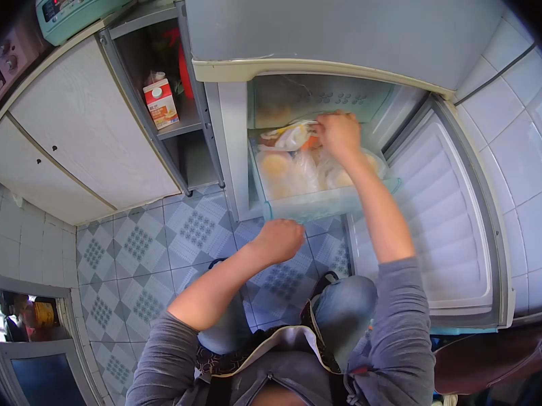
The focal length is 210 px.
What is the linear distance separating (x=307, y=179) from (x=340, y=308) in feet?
0.989

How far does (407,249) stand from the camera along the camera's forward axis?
0.283 metres

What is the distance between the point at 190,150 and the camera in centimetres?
88.4

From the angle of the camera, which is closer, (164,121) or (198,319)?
(198,319)

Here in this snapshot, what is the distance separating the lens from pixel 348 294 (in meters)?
0.390

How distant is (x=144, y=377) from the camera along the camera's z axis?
16.0 cm

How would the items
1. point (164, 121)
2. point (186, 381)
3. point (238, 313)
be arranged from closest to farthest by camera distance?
1. point (186, 381)
2. point (238, 313)
3. point (164, 121)

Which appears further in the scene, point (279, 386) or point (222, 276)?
point (222, 276)

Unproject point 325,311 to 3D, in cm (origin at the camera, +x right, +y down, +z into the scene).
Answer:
(12.8, 24.7, 42.0)

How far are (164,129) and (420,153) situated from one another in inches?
26.63

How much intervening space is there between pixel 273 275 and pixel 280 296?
9.0 cm

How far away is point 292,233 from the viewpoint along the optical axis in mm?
358

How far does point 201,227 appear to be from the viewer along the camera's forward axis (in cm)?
84.1

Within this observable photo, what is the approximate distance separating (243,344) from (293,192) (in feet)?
1.232

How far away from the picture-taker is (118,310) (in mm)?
636

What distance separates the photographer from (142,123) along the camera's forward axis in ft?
1.471

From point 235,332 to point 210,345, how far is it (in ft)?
0.205

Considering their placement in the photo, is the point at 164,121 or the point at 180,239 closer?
the point at 164,121

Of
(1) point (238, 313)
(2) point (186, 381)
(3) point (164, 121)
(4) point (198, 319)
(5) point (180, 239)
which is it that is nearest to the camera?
(2) point (186, 381)

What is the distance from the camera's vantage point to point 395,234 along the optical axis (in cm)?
29.1

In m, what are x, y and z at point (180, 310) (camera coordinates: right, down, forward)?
(-0.149, 0.176, 0.286)

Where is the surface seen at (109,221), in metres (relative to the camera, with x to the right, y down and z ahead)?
(-0.785, 0.074, 0.786)

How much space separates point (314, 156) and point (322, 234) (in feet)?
1.471
